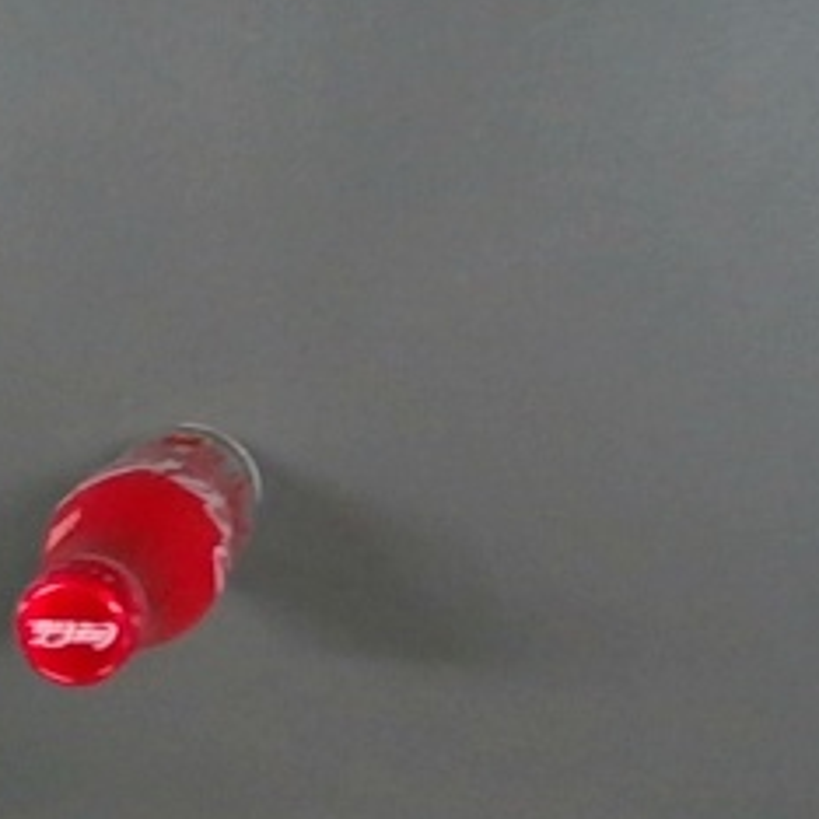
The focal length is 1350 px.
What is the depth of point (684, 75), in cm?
46.3
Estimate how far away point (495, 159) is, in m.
0.468
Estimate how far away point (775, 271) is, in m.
0.477
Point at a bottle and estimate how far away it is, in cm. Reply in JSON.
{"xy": [141, 547], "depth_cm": 35.0}
